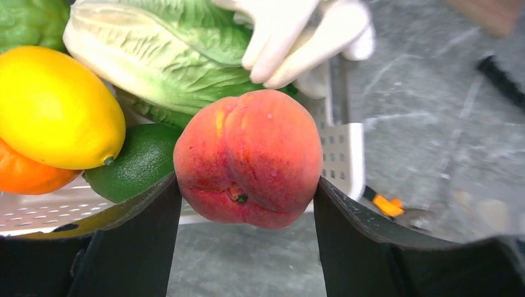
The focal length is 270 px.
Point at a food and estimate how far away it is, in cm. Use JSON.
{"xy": [248, 153], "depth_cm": 11.1}
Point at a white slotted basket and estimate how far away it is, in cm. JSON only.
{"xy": [31, 213], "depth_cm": 19.7}
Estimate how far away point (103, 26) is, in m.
0.172
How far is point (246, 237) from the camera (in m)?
0.271
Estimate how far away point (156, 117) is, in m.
0.219
